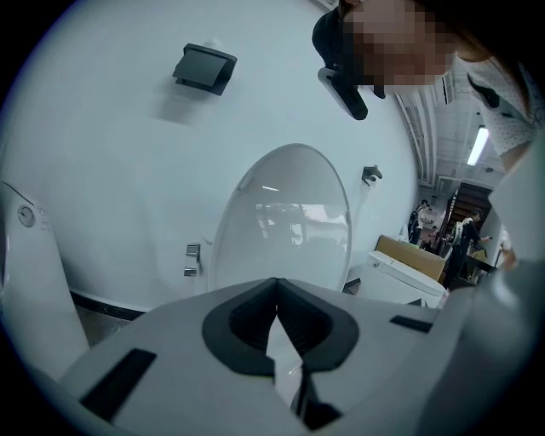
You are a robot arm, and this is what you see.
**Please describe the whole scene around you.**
I see a pale wall with a few fittings mounted on it and a shiny white oval panel, probably a toilet lid, standing upright in front of it. A person whose face is blurred out leans in from the upper right, and a brown box rests on something white below them. Farther back on the right is a cluttered room with a bright ceiling light and what look like other people.

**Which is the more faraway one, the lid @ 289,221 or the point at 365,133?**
The point at 365,133.

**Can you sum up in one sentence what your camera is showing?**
My gripper is in front of an upright, glossy white oval that looks like a raised toilet lid, with a pale wall behind it and a person leaning in at the upper right.

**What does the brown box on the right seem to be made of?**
It looks like cardboard.

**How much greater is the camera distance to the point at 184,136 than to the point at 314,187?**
2.3 inches.

